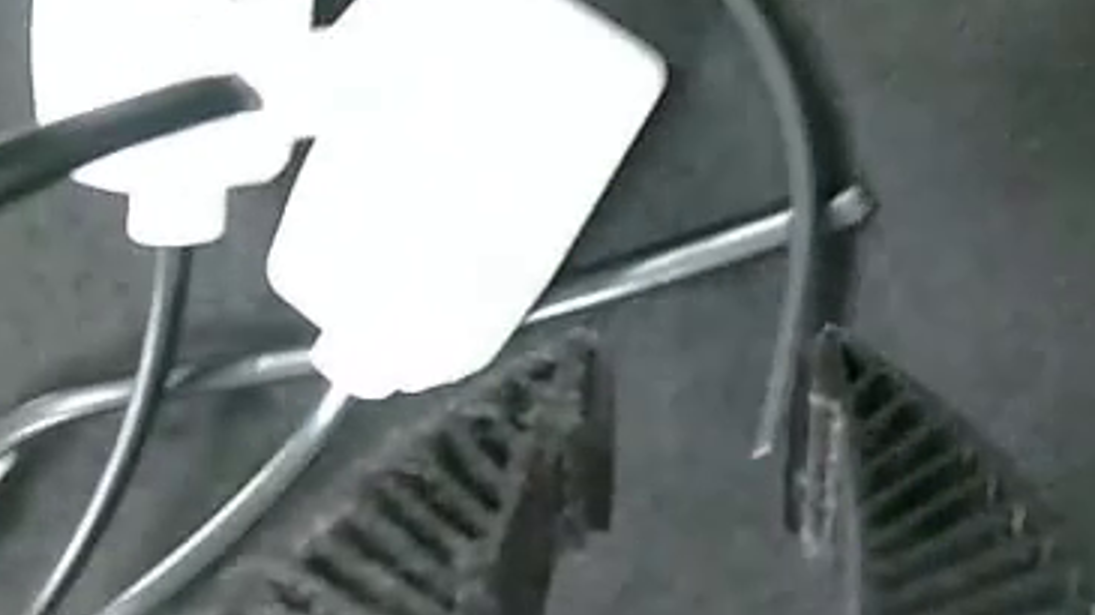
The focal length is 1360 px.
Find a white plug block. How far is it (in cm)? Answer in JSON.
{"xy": [472, 109], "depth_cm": 15.8}
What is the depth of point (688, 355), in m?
0.180
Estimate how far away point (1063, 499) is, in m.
0.170
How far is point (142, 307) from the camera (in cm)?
20.1
